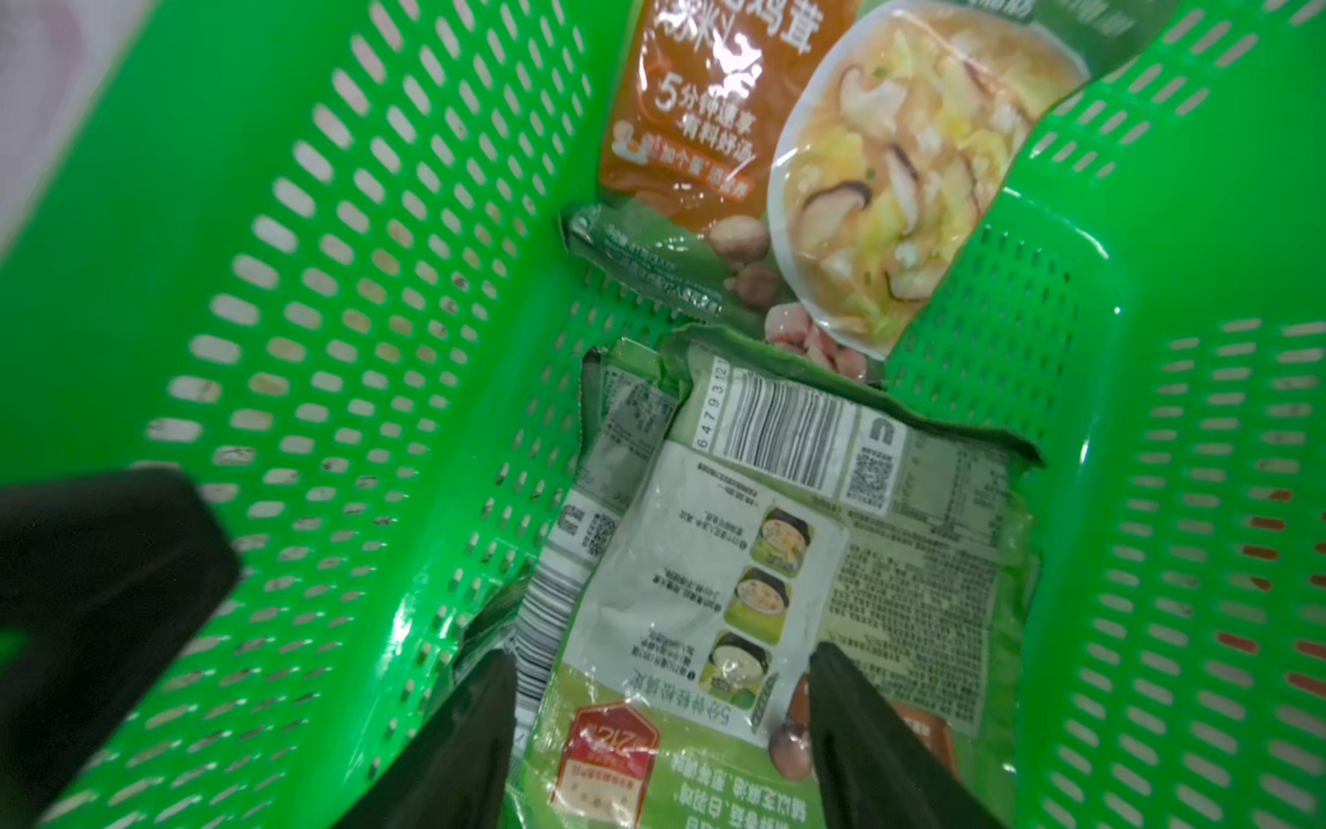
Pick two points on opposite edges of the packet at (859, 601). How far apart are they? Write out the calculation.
Real span ≈ 12.4 cm
Opposite edges: (592, 574), (1023, 619)
Apparent span = √((1023 − 592)² + (619 − 574)²) = 433 px
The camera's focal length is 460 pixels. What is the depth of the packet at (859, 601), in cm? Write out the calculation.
Distance = focal length × real span ÷ apparent span = 460 × 12.4 ÷ 433 = 13.2 cm
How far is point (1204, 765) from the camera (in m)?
0.112
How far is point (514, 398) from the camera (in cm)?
15.4
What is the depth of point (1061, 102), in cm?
13.2
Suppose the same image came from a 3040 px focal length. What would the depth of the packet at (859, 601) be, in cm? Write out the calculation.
Distance = focal length × real span ÷ apparent span = 3040 × 12.4 ÷ 433 = 87.1 cm
